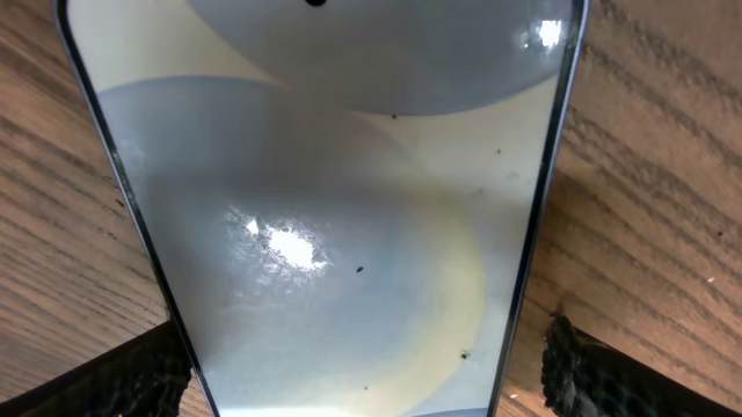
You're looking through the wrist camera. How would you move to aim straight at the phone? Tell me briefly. Adjust 0.006 m to the left and 0.057 m up.
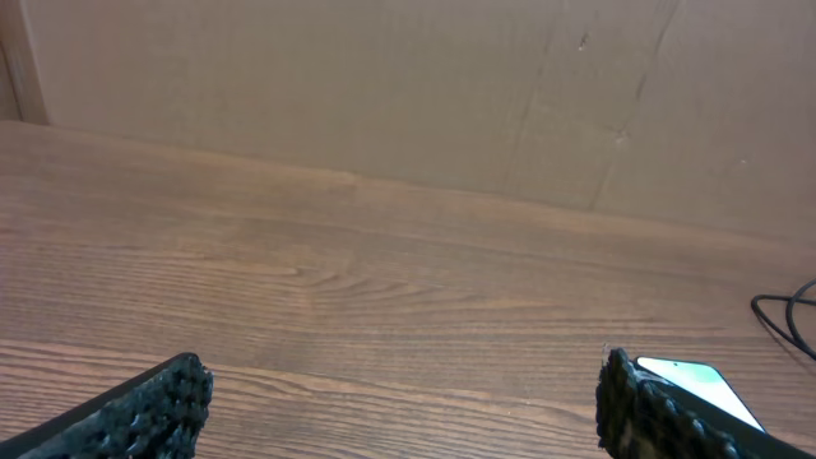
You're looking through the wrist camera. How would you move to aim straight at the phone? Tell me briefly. Adjust 0.242 m to the right and 0.192 m down.
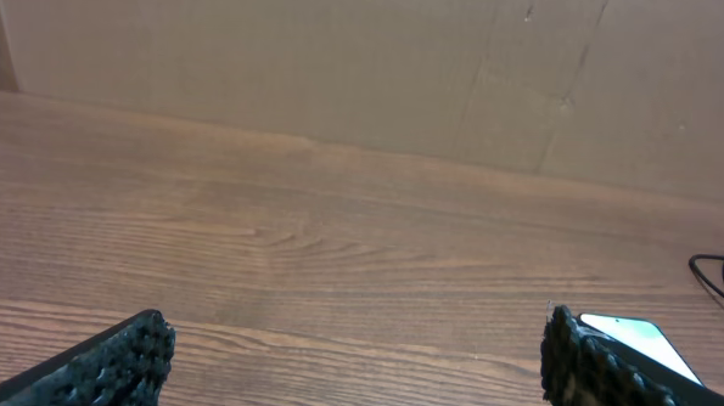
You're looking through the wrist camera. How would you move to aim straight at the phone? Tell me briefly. Adjust 0.242 m to the right and 0.192 m down.
